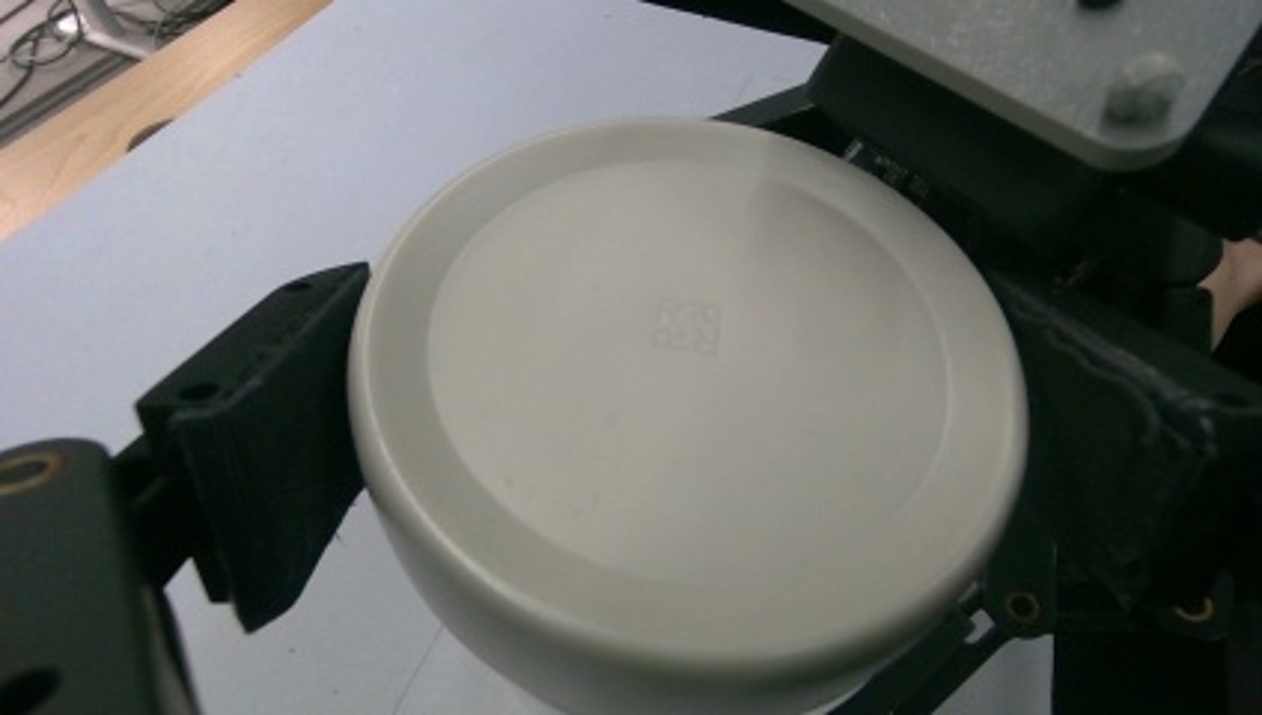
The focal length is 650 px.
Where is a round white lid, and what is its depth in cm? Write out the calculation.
Pixel: (689, 394)
Edge pixels: (352, 393), (1022, 393)
Apparent size = 1022 - 352 = 670 px
Real size ≈ 7.8 cm
Depth = focal length * real size / apparent size = 650 * 7.8 / 670 = 7.6 cm
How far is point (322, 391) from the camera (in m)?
0.078
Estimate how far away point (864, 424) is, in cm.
7.4
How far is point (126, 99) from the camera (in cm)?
41.5
